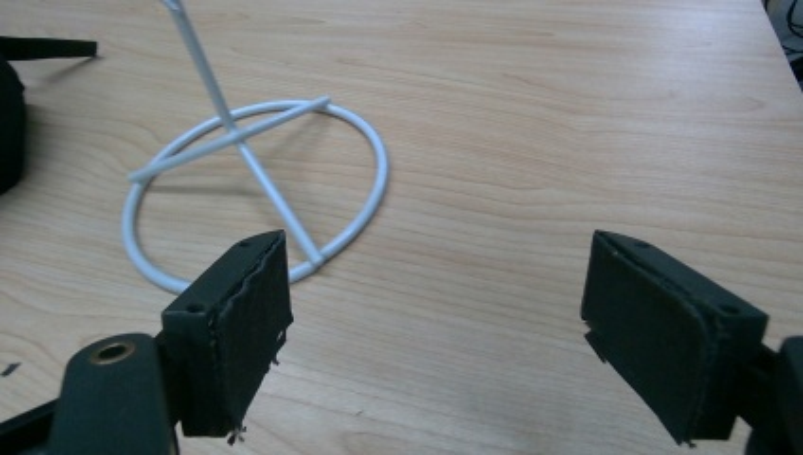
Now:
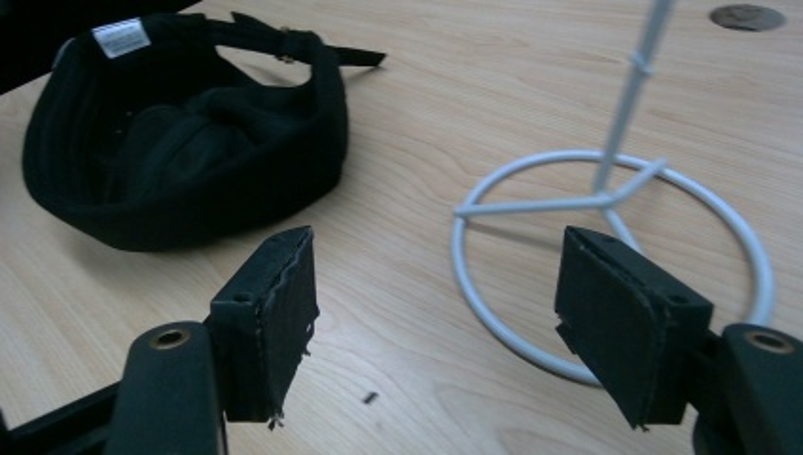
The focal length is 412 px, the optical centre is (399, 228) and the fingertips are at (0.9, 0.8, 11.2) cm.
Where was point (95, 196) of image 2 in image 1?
out of view
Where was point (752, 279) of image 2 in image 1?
[373, 181]
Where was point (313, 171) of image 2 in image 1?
out of view
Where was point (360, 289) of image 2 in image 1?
[26, 271]
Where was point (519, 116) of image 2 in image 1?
[223, 82]
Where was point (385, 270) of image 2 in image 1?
[56, 247]
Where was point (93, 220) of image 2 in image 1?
out of view
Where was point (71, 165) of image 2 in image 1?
out of view
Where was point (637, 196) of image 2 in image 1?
[306, 133]
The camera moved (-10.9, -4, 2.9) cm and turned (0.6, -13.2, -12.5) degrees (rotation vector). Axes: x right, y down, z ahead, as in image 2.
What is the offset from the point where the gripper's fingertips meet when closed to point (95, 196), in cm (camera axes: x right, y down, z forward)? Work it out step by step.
Match in image 1: out of view, so can't triangulate
Estimated depth ≈ 24.9 cm
Right of the camera ≈ -18.6 cm
Down from the camera ≈ -2.0 cm
Offset = (right, down, depth) − fingertips = (-18.6, -2.0, 24.9) − (0.9, 0.8, 11.2) = (-19.5, -2.8, 13.7) cm
Is that point where the fingertips would close? no
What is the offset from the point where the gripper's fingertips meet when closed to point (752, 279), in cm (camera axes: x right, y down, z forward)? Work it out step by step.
Match in image 1: (373, 181)
Lens distortion: small
Without the rotation = (373, 181) rotated by (-0.6, 13.2, 12.5) degrees = (478, 191)
Parallax in x = 478 − 752 = -274 px
Pixels from centre = 478 − 399 = 79 px
Depth = (focal length × move right − pixels from centre × move ahead) ÷ parallax = (412 × (-10.9) − 79 × 2.9) ÷ (-274) = (-4490.8 − 229.1) ÷ (-274) = -4719.9 ÷ (-274) = 17.2 cm
Right of the camera ≈ 14.9 cm
Down from the camera ≈ 2.2 cm
Offset = (right, down, depth) − fingertips = (14.9, 2.2, 17.2) − (0.9, 0.8, 11.2) = (14.0, 1.4, 6.0) cm
Is that point where the fingertips would close? no
